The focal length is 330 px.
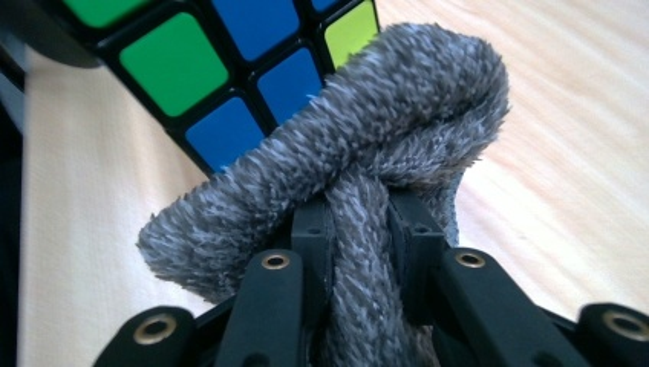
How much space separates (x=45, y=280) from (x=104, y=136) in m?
0.091

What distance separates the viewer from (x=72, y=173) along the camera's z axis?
7.56 inches

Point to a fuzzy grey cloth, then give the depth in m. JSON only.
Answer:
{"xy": [360, 176], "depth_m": 0.086}

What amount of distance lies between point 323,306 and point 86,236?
15.7cm

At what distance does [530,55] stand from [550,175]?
4.67 inches

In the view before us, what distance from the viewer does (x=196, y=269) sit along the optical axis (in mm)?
81

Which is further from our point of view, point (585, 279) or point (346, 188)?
point (585, 279)

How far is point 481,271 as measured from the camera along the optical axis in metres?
0.065

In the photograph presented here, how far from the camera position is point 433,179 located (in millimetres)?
93

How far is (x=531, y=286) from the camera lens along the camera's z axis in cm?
15.8

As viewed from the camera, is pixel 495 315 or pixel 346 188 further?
pixel 346 188

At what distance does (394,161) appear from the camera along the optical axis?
0.088m

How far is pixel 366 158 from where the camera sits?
8.8cm

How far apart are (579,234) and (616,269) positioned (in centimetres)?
2.1

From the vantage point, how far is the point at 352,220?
0.080 metres

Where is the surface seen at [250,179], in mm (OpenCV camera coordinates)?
(-17, -1, 79)

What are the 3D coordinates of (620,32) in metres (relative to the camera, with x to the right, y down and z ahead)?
(0.250, -0.128, 0.278)
